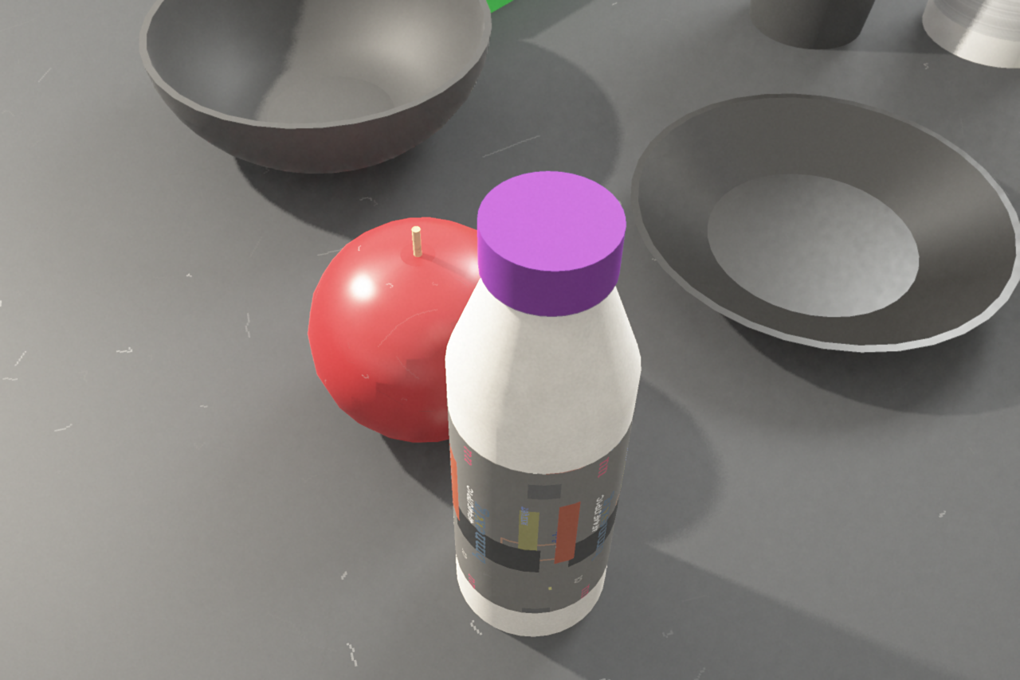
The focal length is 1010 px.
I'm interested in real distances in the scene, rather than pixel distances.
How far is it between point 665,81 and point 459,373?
0.984ft

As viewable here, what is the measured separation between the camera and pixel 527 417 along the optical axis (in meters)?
0.219

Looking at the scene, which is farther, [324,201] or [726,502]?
[324,201]

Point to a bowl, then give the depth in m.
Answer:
(315,75), 0.474 m

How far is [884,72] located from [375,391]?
12.87 inches

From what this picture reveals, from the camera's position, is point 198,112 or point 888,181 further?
point 888,181

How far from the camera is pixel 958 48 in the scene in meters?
0.498

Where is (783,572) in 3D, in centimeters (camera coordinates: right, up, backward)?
(8.4, -7.2, -31.1)

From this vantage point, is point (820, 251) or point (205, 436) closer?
point (205, 436)

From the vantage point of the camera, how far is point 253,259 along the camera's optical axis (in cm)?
39.8

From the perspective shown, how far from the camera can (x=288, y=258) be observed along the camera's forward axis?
0.399 m

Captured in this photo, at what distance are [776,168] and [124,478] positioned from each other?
0.941 feet

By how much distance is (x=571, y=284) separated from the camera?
0.647 ft

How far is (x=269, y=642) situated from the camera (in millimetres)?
293

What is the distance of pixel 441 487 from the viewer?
329 mm

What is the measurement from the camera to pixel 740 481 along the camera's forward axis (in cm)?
33.2

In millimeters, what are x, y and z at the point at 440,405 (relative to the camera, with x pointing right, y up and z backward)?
(-21, -20, -302)

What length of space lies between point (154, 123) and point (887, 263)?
321 mm
